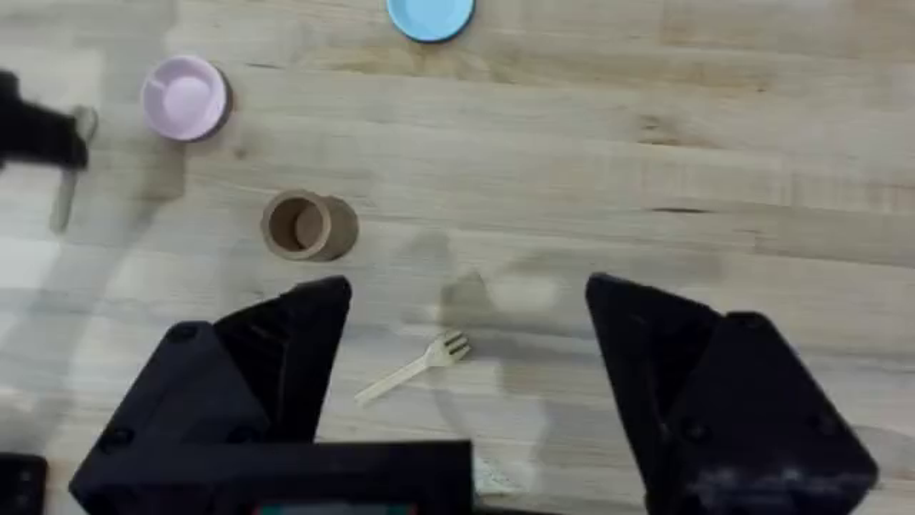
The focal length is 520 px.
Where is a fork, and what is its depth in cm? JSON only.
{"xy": [415, 366], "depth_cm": 46.7}
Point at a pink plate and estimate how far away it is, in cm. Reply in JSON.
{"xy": [188, 97], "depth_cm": 48.5}
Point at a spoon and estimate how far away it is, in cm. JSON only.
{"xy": [65, 193], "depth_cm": 49.1}
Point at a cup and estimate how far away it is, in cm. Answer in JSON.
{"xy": [298, 226], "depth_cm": 46.0}
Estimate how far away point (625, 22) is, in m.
0.478
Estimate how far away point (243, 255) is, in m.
0.481
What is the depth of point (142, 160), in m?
0.489
